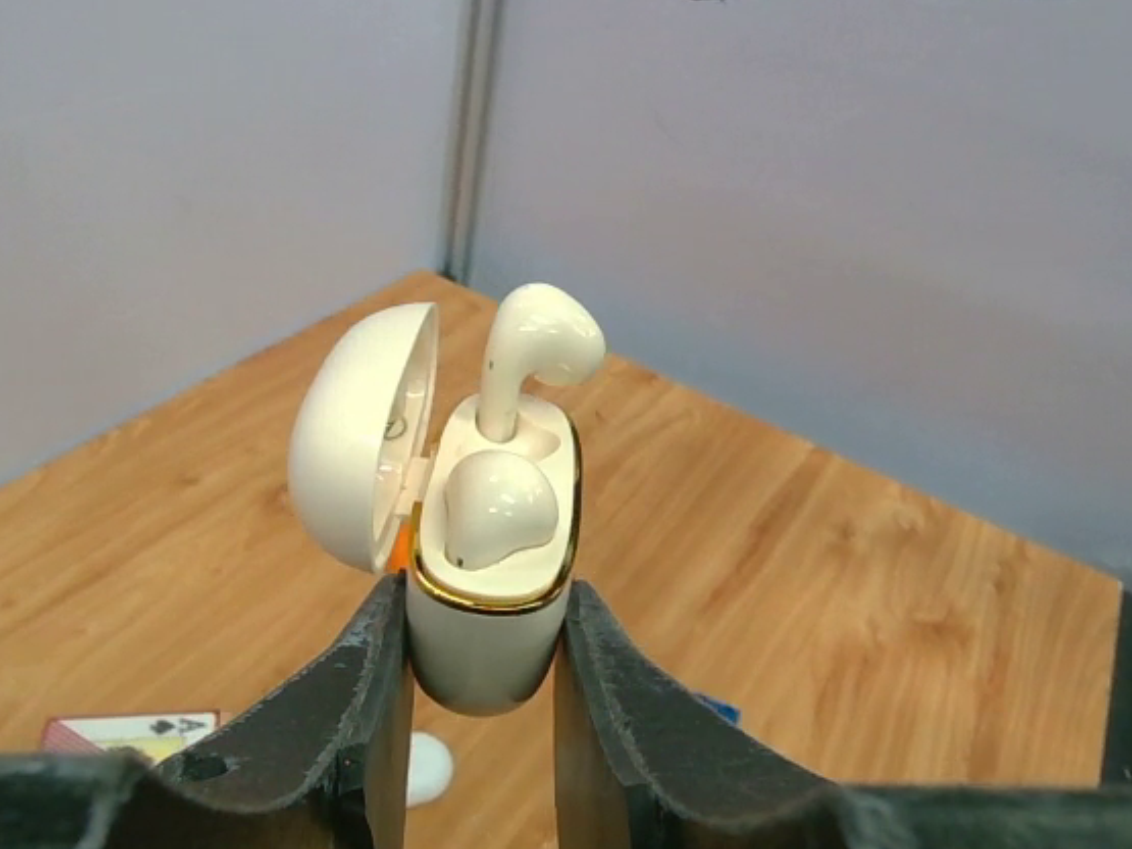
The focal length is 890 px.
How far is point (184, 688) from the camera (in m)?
0.51
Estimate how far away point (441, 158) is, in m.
0.89
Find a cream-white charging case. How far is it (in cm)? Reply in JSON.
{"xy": [364, 478], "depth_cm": 10.7}
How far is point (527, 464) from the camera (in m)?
0.12
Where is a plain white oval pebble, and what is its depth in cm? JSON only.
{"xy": [435, 764], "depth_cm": 47.4}
